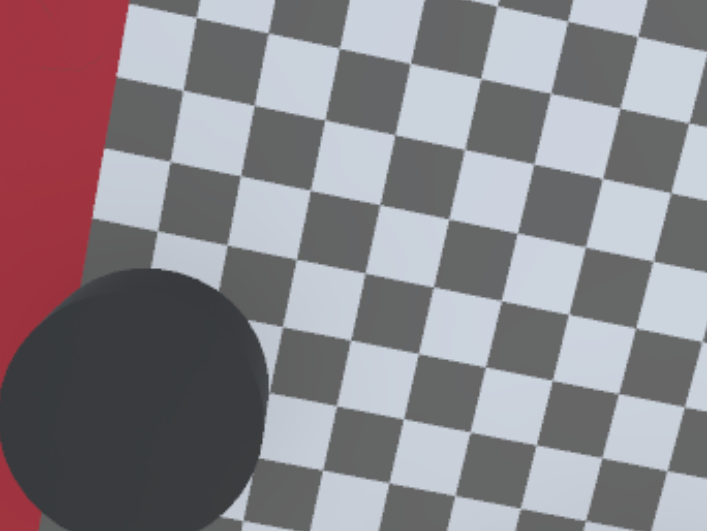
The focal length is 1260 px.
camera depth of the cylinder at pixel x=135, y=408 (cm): 19.3
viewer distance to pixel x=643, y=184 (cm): 21.1
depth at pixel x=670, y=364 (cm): 21.7
